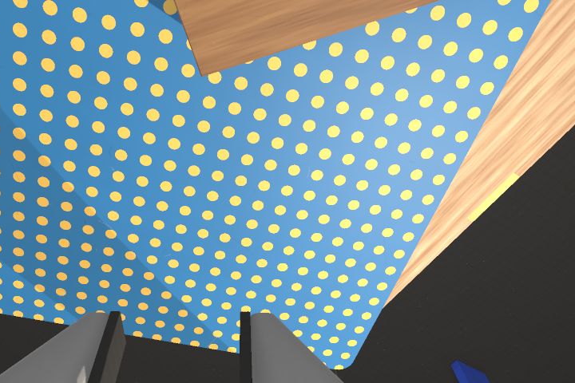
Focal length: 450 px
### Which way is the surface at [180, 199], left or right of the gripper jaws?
left

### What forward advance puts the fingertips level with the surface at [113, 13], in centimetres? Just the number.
21.3

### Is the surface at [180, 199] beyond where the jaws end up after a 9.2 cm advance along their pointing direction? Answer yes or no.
yes

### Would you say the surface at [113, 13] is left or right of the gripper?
left

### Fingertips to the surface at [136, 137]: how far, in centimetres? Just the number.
22.6

